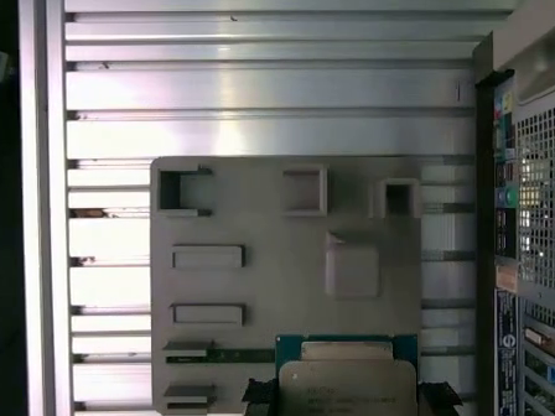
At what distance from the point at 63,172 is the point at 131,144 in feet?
0.198

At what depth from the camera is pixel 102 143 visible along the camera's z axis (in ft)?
1.346

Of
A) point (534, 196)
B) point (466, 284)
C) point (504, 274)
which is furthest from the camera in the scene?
point (466, 284)

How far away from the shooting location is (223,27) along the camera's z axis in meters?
0.404

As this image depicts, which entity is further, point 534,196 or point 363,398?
point 534,196

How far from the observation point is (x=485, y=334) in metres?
0.377

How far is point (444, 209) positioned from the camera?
39.4cm

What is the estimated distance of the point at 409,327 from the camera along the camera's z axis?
1.284ft

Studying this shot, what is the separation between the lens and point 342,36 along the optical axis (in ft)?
1.308

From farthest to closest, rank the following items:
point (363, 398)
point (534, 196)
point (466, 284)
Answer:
point (466, 284)
point (534, 196)
point (363, 398)

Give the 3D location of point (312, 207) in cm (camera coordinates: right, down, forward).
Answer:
(2.9, 0.0, 39.3)

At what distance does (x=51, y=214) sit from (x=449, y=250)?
327 mm

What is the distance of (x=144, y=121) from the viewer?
0.408m

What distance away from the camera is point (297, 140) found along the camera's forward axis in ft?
1.313

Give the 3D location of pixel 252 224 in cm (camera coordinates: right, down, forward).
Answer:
(-2.0, 1.3, 39.7)

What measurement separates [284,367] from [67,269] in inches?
12.57

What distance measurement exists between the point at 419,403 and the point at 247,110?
0.305m

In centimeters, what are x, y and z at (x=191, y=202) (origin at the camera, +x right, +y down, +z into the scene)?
(-6.8, -0.4, 40.0)

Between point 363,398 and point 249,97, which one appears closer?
point 363,398

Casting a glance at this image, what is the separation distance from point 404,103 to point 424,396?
30.3 centimetres

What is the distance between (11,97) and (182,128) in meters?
1.031

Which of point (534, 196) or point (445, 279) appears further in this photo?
point (445, 279)

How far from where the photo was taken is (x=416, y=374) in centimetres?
14.4
